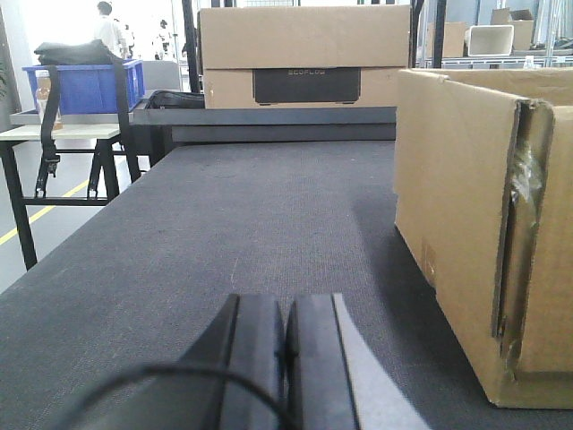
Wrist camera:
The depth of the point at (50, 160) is 1.36 meters.
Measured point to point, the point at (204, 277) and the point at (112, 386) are 0.16 meters apart.
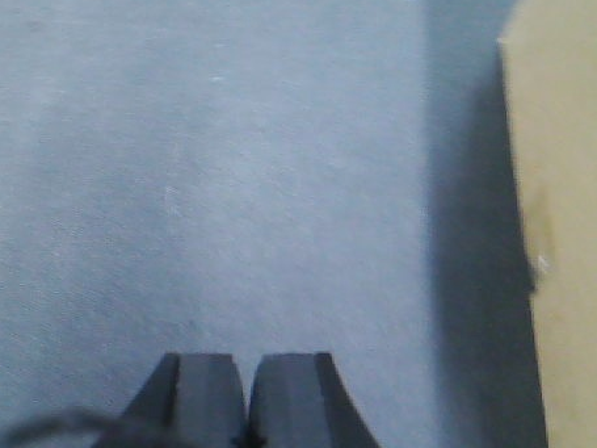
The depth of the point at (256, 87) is 0.42 meters.
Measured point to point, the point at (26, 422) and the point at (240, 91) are 0.23 meters apart.
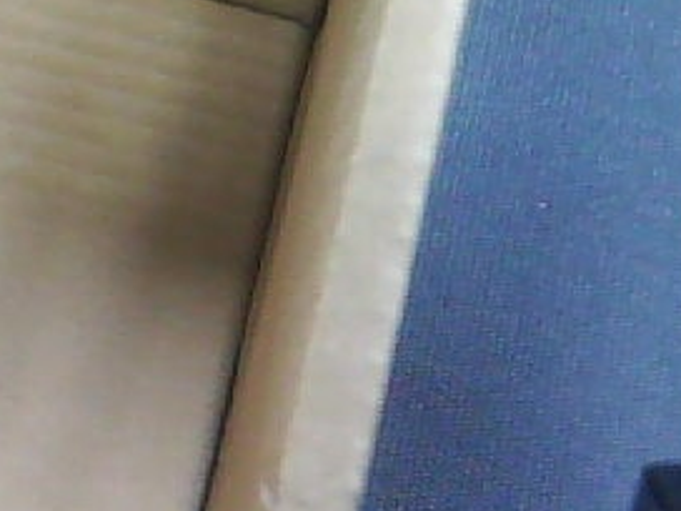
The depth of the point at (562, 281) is 0.33 meters.
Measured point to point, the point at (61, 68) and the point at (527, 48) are 0.13 meters apart.
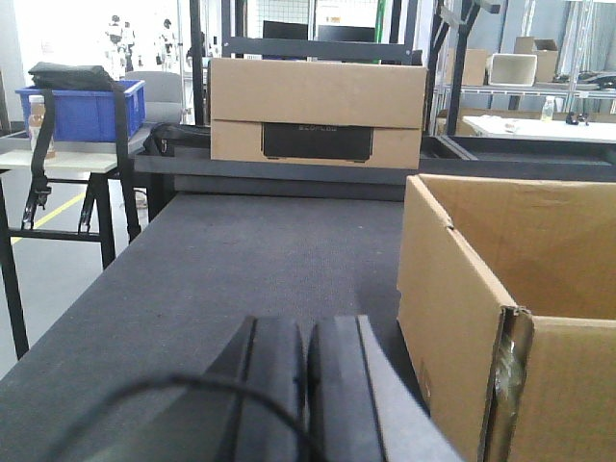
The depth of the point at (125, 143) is 1.45 meters.
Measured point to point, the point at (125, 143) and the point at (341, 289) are 1.01 meters apart.
